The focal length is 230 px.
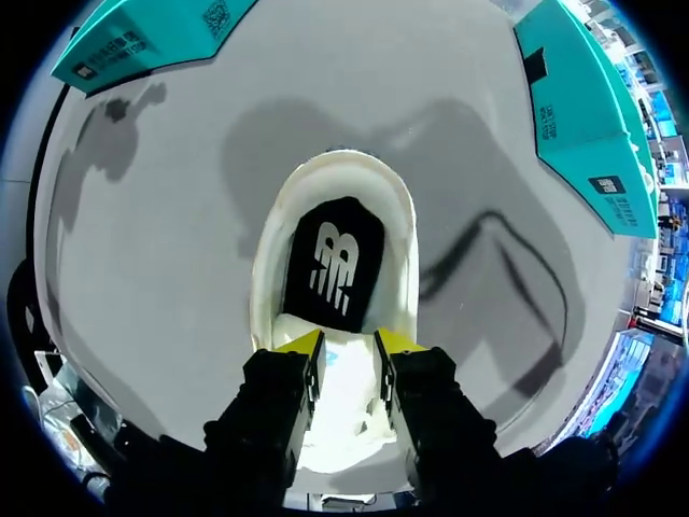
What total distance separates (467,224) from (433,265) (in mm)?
52

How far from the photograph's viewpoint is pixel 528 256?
205 millimetres

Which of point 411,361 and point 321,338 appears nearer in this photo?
point 411,361

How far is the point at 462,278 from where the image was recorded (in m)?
0.199

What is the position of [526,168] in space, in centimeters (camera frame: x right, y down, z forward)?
(20.7, -9.3, 19.6)

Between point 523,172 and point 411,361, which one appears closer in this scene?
point 411,361

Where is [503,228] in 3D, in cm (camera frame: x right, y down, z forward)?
(15.9, -2.0, 19.8)

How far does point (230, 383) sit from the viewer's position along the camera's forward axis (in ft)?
0.617

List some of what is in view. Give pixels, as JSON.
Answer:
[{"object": "white tongue", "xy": [345, 377]}]

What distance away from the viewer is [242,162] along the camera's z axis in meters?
0.171

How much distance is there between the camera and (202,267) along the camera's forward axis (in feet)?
0.578

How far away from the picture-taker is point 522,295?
209 millimetres

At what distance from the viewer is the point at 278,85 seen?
0.545 feet

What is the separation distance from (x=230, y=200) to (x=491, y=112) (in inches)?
11.14

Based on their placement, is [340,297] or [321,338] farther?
[340,297]

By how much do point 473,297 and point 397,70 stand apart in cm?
24.1

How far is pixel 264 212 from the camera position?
178mm

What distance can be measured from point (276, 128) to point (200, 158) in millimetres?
77
